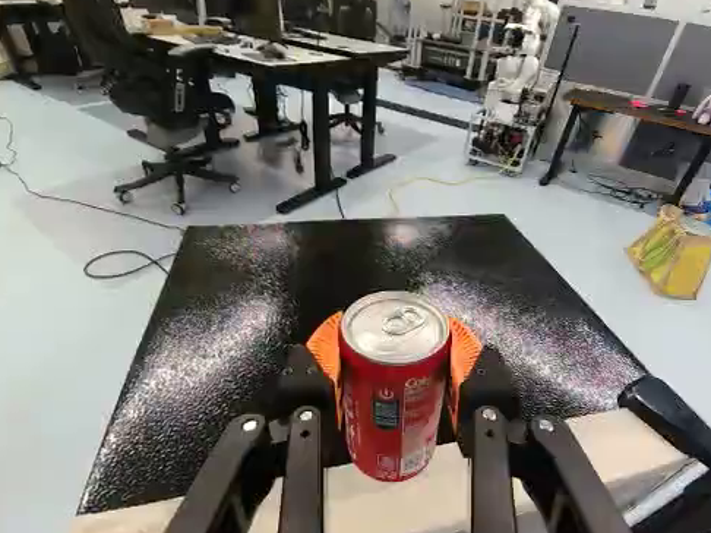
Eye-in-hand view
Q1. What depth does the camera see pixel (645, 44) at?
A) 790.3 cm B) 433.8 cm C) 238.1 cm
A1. C

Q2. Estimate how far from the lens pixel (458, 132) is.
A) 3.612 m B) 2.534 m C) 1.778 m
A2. A

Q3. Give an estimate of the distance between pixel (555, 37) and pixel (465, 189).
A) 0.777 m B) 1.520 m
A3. B

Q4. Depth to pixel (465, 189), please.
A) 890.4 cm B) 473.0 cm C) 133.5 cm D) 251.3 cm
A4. D

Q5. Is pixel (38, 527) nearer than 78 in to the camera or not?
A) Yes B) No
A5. A

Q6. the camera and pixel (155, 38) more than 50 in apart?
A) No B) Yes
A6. B

